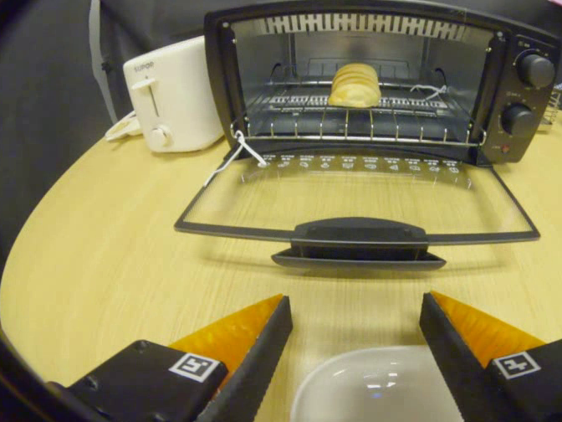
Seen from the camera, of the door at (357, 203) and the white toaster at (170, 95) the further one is the white toaster.
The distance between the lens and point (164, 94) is 11 inches.
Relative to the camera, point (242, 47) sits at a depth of 8 inches.
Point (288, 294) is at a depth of 7 inches.
